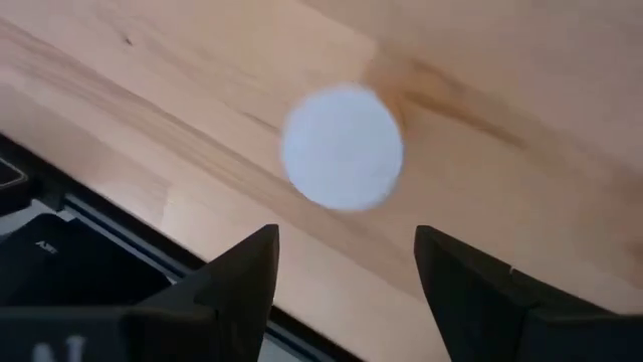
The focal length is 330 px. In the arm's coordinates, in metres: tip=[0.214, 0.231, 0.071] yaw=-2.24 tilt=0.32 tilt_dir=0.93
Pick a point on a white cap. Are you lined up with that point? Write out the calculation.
White cap: at (343, 145)
Where the gripper would land: (360, 219)
Error right in the image ≈ -0.008 m
Error up in the image ≈ 0.027 m
Image right, in the arm's axes = (cos(yaw), sin(yaw)) = (cos(-2.24), sin(-2.24)) = (-0.620, -0.784)
Image up, in the arm's axes = (-sin(yaw), cos(yaw)) = (0.784, -0.620)
Move = error right × image right + error up × image up = -0.008 × (-0.620, -0.784) + 0.027 × (0.784, -0.620) = (0.026, -0.010) m
Goal = tip + move = (0.214, 0.231) + (0.026, -0.010) = (0.240, 0.221) m
Length of the move = √(0.026² + (-0.010)²) = 0.028 m
Lined up (within 0.02 m)? 0.028 ≥ 0.02, so no
